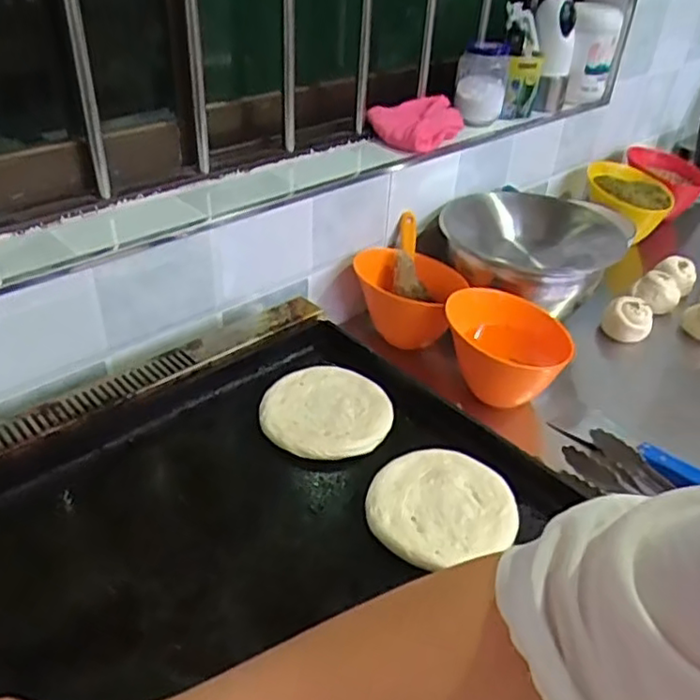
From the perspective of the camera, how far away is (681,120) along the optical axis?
1696mm

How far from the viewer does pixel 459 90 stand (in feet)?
3.52

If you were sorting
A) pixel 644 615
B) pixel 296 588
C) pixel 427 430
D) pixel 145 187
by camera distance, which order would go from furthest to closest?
pixel 145 187
pixel 427 430
pixel 296 588
pixel 644 615

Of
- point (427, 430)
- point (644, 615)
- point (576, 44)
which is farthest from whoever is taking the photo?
point (576, 44)

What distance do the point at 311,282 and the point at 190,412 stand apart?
1.048 feet

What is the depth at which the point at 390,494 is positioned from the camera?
0.57m

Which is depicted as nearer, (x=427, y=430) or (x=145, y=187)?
(x=427, y=430)

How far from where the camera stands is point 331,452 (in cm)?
61.4

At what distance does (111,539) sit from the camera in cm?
52.8

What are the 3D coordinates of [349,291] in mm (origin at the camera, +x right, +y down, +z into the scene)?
(-1, -85, 955)

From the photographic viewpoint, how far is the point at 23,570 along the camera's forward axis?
0.50 metres

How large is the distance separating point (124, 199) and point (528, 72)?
738 mm

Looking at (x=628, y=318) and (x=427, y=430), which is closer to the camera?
(x=427, y=430)

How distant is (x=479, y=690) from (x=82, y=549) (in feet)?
1.16

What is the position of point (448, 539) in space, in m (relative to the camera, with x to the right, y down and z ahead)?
(0.081, 0.155, 0.538)

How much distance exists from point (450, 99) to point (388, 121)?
0.464ft

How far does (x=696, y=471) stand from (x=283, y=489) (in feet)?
1.58

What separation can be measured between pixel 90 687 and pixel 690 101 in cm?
184.9

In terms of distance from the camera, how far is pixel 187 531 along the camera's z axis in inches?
21.50

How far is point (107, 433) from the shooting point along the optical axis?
0.61 meters

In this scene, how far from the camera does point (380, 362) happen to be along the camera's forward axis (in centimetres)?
70.2

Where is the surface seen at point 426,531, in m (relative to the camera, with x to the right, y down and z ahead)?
(0.063, 0.150, 0.543)

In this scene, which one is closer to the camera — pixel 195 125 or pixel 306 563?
pixel 306 563
